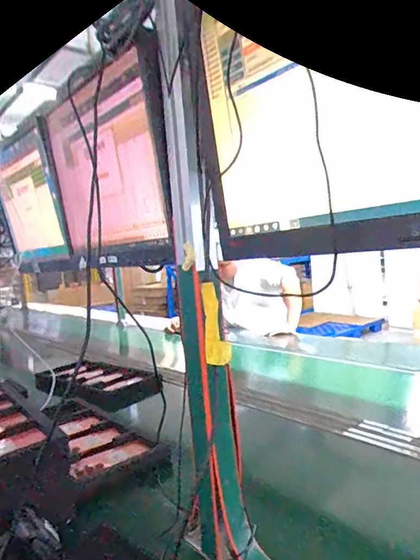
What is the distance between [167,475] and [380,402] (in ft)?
7.236

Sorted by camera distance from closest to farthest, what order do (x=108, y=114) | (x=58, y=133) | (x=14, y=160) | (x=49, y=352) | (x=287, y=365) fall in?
(x=108, y=114) < (x=58, y=133) < (x=14, y=160) < (x=287, y=365) < (x=49, y=352)

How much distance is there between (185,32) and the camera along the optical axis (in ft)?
1.723

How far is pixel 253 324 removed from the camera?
223.6cm

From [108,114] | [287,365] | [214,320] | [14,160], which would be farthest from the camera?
[287,365]

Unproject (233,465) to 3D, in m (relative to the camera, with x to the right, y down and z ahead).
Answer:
(0.032, 0.260, 0.582)

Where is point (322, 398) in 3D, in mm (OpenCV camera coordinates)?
(637, 671, 2370)

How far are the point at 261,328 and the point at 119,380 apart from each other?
40.54 inches

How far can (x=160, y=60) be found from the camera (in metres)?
0.540

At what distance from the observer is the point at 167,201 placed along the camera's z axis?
57.6cm

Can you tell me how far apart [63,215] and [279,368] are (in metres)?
1.712

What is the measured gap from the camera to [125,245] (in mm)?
725

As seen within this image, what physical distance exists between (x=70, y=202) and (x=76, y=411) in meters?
0.587

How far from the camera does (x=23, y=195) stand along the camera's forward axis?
40.17 inches

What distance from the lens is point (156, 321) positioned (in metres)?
2.225

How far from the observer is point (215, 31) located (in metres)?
0.462

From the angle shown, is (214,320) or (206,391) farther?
(206,391)

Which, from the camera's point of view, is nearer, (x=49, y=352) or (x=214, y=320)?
(x=214, y=320)

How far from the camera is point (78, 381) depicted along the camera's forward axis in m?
1.423

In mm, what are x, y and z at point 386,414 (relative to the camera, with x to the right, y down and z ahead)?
(1100, 836, 2596)

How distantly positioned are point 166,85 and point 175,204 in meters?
0.155

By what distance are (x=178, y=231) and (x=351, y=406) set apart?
2240 mm

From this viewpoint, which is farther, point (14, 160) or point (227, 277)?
point (227, 277)
